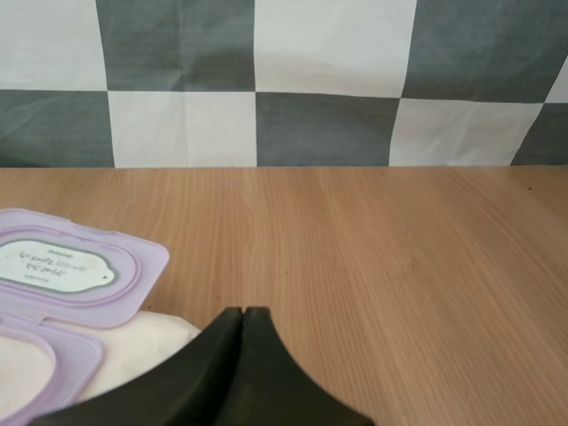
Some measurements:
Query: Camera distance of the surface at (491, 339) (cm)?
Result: From where the picture was taken, the surface at (491, 339) is about 26 cm away.
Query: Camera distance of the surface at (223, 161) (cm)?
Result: From where the picture was taken, the surface at (223, 161) is about 44 cm away.
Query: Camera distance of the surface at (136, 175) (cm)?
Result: From where the picture was taken, the surface at (136, 175) is about 42 cm away.
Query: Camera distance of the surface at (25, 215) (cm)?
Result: From where the picture was taken, the surface at (25, 215) is about 23 cm away.
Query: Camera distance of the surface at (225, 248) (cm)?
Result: From where the picture was taken, the surface at (225, 248) is about 33 cm away.
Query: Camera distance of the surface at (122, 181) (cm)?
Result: From where the picture was taken, the surface at (122, 181) is about 41 cm away.
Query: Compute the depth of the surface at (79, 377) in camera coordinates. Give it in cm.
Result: The surface at (79, 377) is at a depth of 15 cm.
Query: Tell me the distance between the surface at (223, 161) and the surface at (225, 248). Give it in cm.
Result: Measured point to point, the surface at (223, 161) and the surface at (225, 248) are 15 cm apart.
